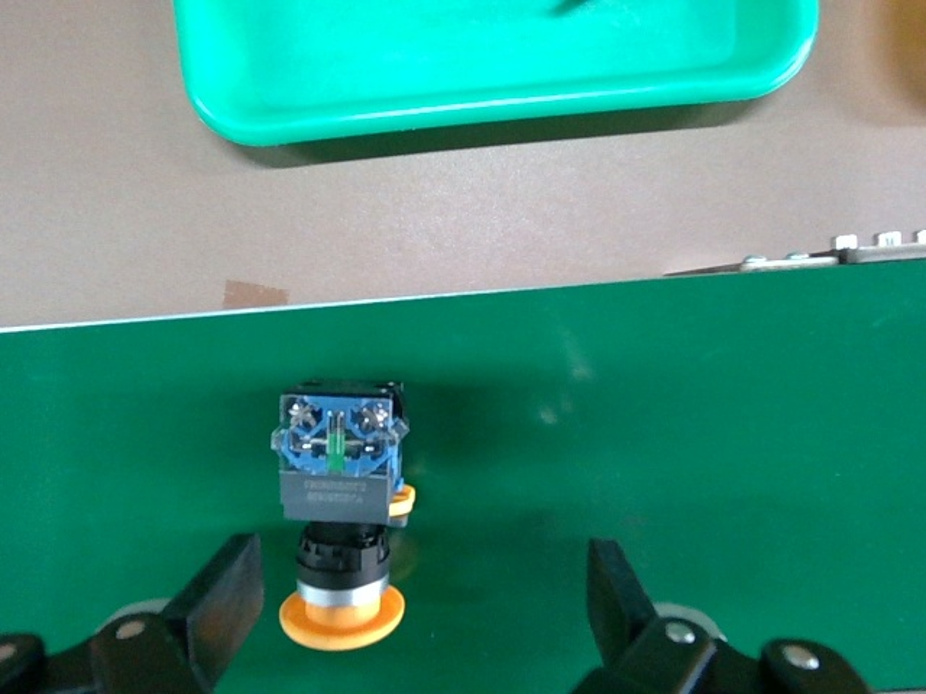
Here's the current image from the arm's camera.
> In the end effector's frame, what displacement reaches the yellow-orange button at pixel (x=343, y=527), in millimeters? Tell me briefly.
The fingertips need to go 24 millimeters left, 10 millimeters up and 3 millimeters back.
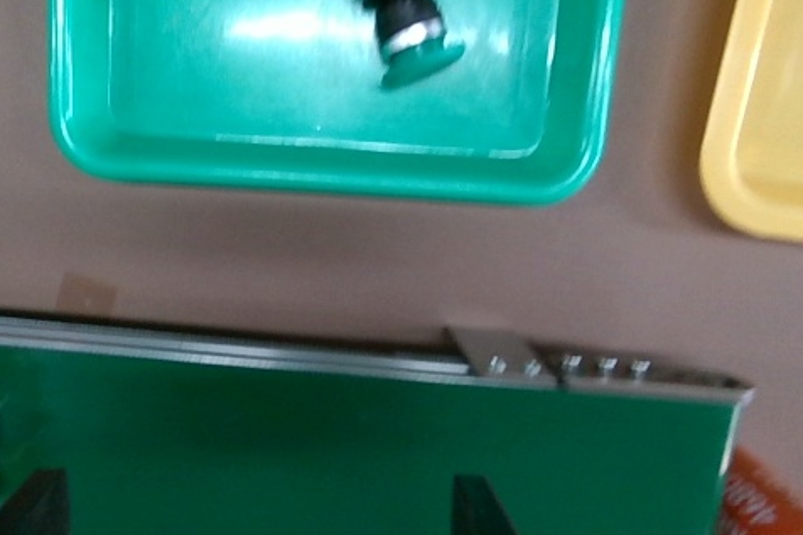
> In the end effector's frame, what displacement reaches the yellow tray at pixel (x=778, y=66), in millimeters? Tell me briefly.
The fingertips need to go 230 millimeters right, 129 millimeters up and 150 millimeters forward.
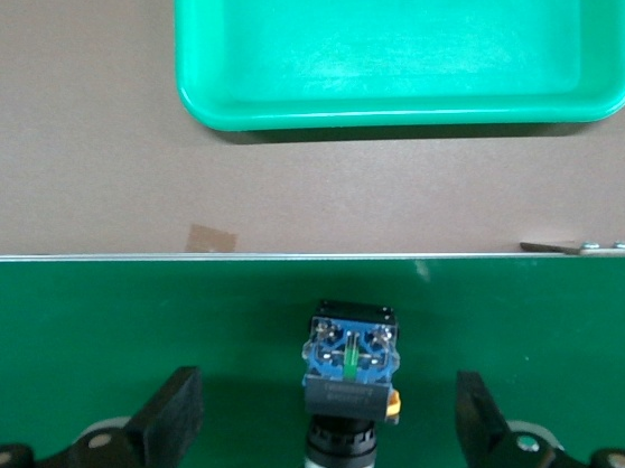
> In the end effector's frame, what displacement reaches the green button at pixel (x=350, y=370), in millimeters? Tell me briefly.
The fingertips need to go 7 millimeters right, 13 millimeters up and 19 millimeters back.
